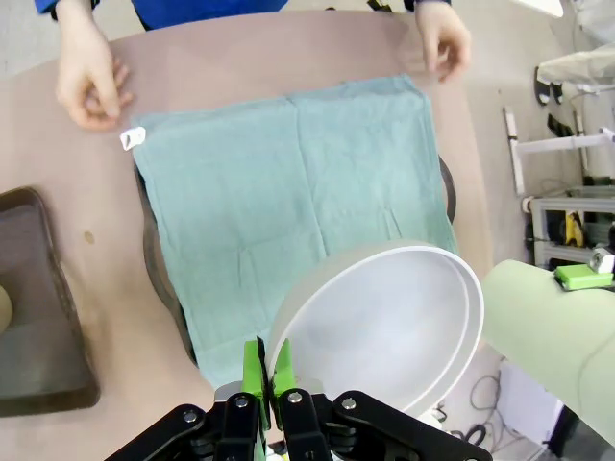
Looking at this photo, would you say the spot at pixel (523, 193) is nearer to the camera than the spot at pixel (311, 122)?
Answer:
No.
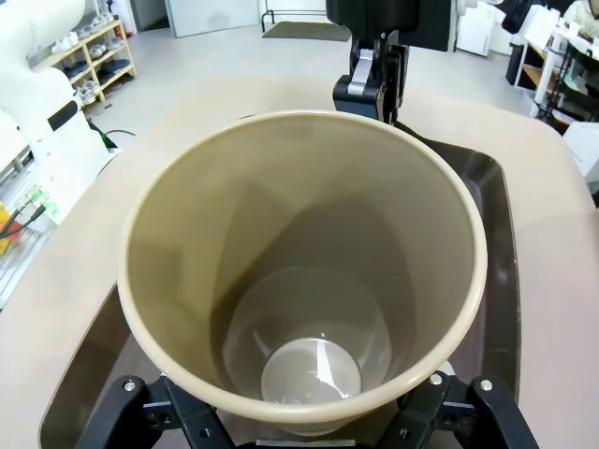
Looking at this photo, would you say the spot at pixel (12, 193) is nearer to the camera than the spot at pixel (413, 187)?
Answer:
No.
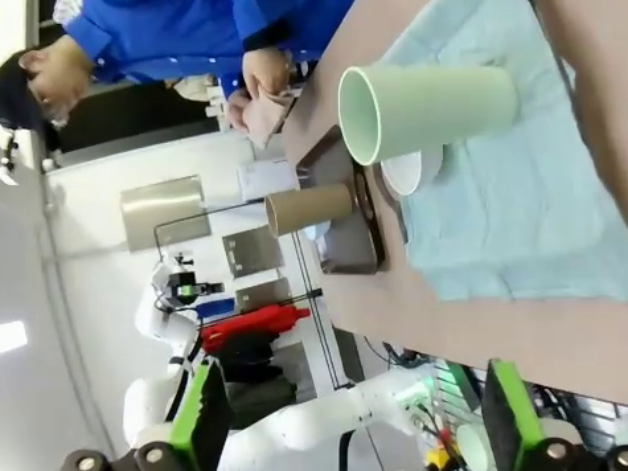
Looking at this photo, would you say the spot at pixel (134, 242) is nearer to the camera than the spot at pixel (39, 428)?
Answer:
No.
